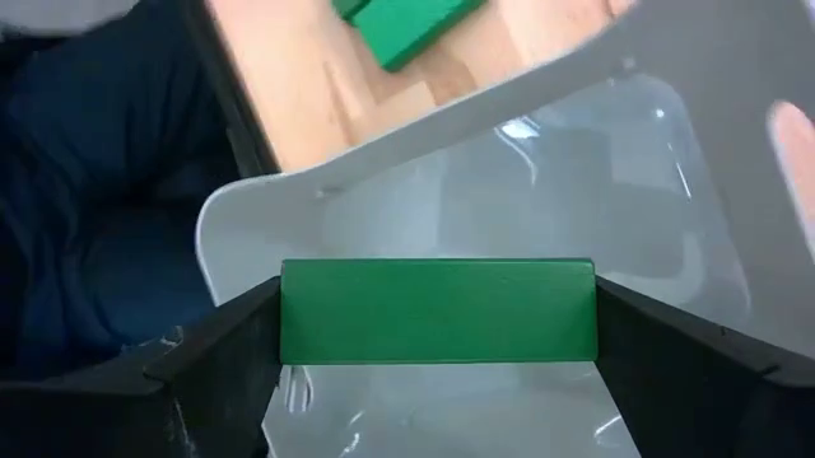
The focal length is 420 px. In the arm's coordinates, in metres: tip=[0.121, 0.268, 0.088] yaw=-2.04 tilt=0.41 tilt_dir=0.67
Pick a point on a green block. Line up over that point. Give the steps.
Green block: at (437, 312)
Spot straight below the gripper: (445, 296)
Error right in the picture ≈ 0.000 m
Error up in the picture ≈ -0.001 m
Picture right, in the arm's axes = (cos(yaw), sin(yaw)) = (cos(-2.04), sin(-2.04)) = (-0.452, -0.892)
Picture up, in the arm's axes = (-sin(yaw), cos(yaw)) = (0.892, -0.452)
Move = error right * picture right + error up * picture up = 0.000 * (-0.452, -0.892) + (-0.001) * (0.892, -0.452) = (-0.001, 0.000) m
Goal = tip + move = (0.121, 0.268) + (-0.001, 0.000) = (0.120, 0.268) m
Distance to move = sqrt((-0.001)^2 + 0.000^2) = 0.001 m
Lined up before the move (within 0.02 m)? 0.001 < 0.02, so yes
